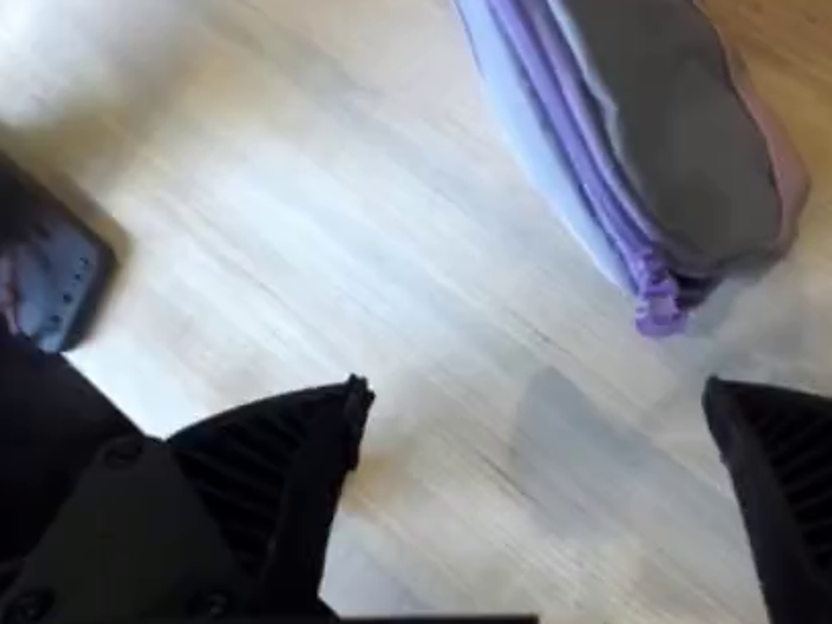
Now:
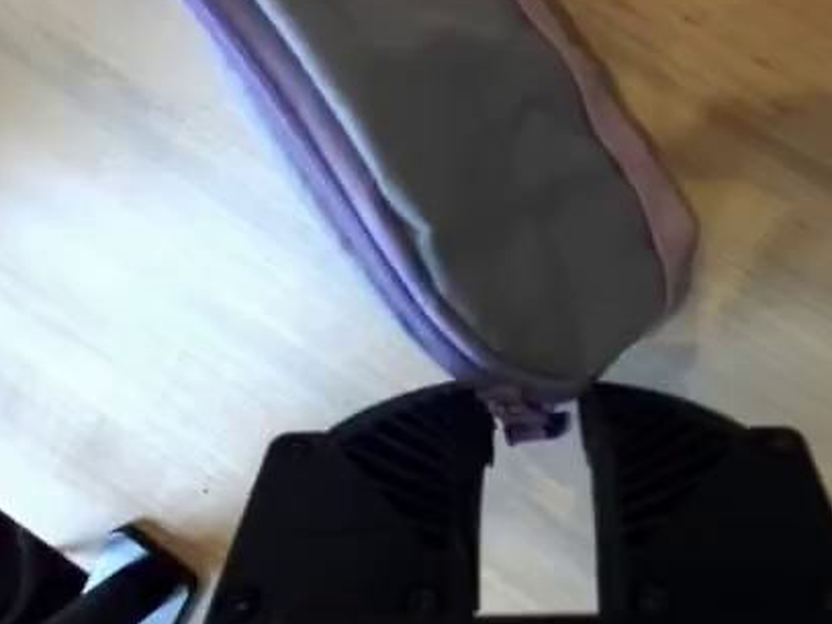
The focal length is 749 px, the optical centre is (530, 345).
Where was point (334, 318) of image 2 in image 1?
[481, 261]
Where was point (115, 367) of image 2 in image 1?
[281, 303]
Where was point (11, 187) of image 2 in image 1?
[224, 150]
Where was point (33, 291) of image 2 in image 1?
[224, 237]
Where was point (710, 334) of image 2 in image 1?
[814, 278]
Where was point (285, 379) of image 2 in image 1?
[430, 315]
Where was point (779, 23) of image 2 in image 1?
out of view
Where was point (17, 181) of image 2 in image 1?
[230, 145]
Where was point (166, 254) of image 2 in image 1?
[345, 206]
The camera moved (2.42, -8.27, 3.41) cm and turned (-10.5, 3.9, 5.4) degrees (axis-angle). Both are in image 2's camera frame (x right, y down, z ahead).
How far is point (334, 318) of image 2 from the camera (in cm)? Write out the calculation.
Match in image 1: (481, 261)
Lens distortion: small
With the camera's turn undone = (481, 261) rotated by (10.5, -3.9, -5.4) degrees = (412, 124)
Disparity in y = 124 - 318 = -194 px
Pixels from centre = 124 - 345 = -221 px
Depth = (focal length * move down - pixels from centre * move ahead) / disparity = (749 * (-8.27) - (-221) * 3.41) / (-194) = (-6194.23 - (-753.61)) / (-194) = -5440.62 / (-194) = 28.0 cm
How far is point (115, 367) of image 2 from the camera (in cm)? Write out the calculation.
Match in image 1: (281, 303)
Lens distortion: small
With the camera's turn undone = (281, 303) rotated by (10.5, -3.9, -5.4) degrees = (206, 187)
Disparity in y = 187 - 367 = -180 px
Pixels from centre = 187 - 345 = -158 px
Depth = (focal length * move down - pixels from centre * move ahead) / disparity = (749 * (-8.27) - (-158) * 3.41) / (-180) = (-6194.23 - (-538.78)) / (-180) = -5655.45 / (-180) = 31.4 cm
